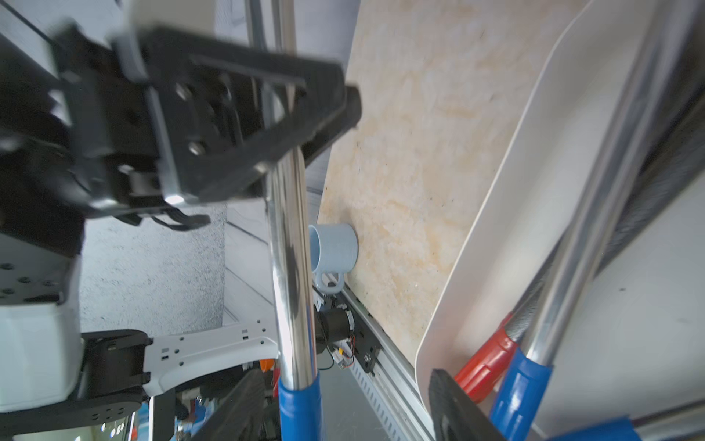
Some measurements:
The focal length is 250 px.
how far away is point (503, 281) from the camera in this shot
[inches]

10.5 in

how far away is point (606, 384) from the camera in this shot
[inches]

8.0 in

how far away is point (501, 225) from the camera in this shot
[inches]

9.1 in

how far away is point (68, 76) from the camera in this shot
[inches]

3.9 in

